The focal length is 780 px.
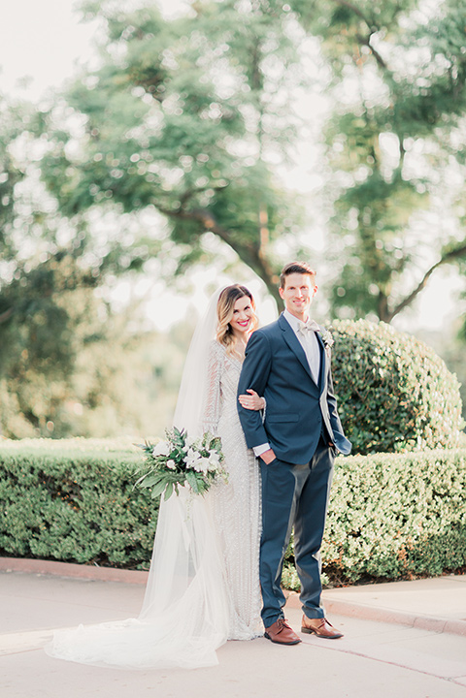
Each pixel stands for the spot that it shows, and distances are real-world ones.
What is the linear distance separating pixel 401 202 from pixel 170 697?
689 inches

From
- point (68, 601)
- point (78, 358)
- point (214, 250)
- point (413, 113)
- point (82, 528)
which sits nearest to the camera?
point (68, 601)

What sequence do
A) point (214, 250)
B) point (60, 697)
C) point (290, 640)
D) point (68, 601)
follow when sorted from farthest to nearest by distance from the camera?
point (214, 250) → point (68, 601) → point (290, 640) → point (60, 697)

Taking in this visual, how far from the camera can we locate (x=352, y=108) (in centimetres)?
2069

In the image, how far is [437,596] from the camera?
20.1ft

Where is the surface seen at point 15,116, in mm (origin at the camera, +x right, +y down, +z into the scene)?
(-6425, -6854, 23125)

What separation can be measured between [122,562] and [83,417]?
74.4 ft

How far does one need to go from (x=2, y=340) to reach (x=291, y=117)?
40.3 ft

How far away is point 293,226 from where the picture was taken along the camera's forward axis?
2120 centimetres

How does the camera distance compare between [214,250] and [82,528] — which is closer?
[82,528]

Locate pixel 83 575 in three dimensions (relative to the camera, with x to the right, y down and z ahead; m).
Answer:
(-1.38, 2.08, 7.19)

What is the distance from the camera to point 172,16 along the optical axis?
71.0 feet

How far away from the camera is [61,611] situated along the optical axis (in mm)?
5844

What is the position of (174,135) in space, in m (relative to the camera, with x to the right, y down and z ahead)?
(-1.35, -4.93, 18.08)

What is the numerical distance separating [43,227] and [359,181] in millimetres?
9606

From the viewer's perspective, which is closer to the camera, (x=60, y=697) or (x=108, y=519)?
(x=60, y=697)

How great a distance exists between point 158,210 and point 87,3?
5.97 meters

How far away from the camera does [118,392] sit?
97.6 feet

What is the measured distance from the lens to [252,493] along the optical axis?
16.6 ft

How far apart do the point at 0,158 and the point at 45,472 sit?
17905mm

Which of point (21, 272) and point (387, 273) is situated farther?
point (21, 272)

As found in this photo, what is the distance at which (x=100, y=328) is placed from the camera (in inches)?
1098

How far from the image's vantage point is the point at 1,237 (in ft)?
78.8
